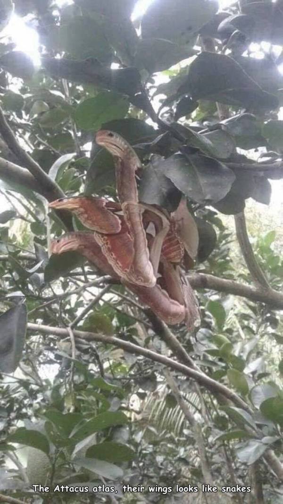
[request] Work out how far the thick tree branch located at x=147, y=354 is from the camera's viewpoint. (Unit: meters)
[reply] Depth: 0.891 m.
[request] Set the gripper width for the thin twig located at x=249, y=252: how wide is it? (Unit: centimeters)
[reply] It measures about 1.3 cm.
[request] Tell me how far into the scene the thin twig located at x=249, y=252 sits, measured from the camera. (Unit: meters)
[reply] It's about 0.875 m away.
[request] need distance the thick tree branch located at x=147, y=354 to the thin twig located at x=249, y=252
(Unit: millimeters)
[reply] Roughly 177 mm in a straight line.
